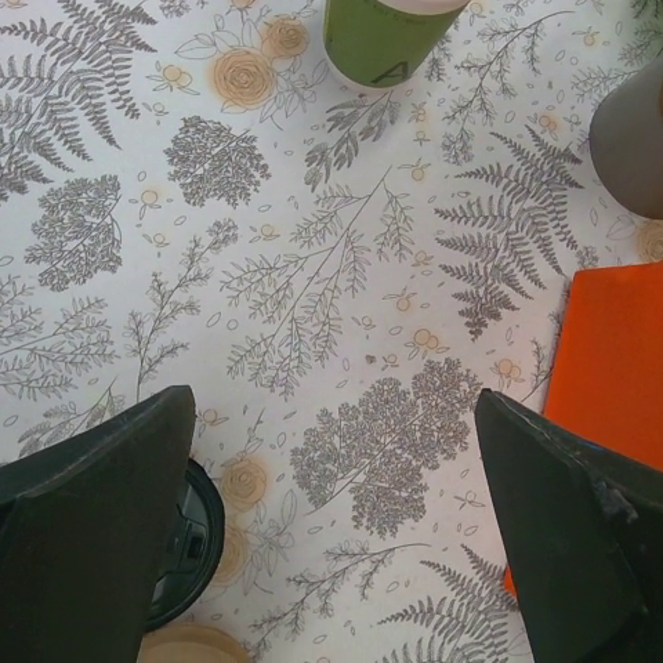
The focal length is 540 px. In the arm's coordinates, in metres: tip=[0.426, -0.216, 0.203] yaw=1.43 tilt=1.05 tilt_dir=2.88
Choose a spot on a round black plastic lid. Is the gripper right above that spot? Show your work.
Round black plastic lid: pixel (192, 555)
Where the gripper would land: (278, 413)
Offset right in the image ≈ -0.046 m
Offset up in the image ≈ -0.078 m
Image right, in the arm's axes = (cos(yaw), sin(yaw)) = (cos(1.43), sin(1.43)) = (0.140, 0.990)
Image up, in the arm's axes = (-sin(yaw), cos(yaw)) = (-0.990, 0.140)
Move = offset right × image right + offset up × image up = -0.046 × (0.140, 0.990) + (-0.078) × (-0.990, 0.140) = (0.071, -0.056) m
Goal = tip + move = (0.426, -0.216) + (0.071, -0.056) = (0.497, -0.272) m
Distance to move = √(0.071² + (-0.056)²) = 0.090 m
Lined up (within 0.02 m)? 0.090 ≥ 0.02, so no
